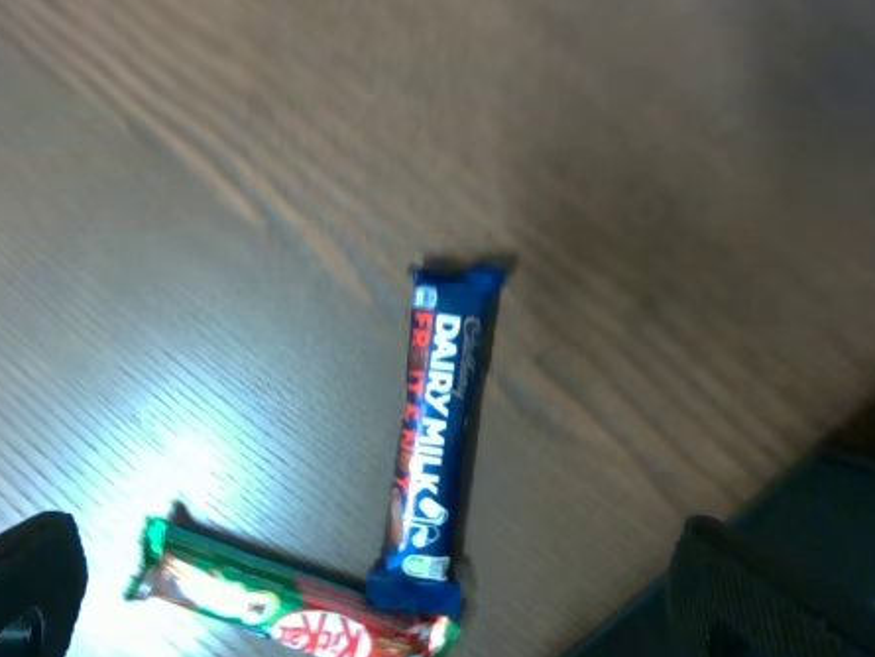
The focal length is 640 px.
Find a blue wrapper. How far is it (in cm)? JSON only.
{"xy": [411, 585], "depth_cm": 26.3}
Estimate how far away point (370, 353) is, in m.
0.28
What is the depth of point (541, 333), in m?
0.28
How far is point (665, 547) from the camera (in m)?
0.27
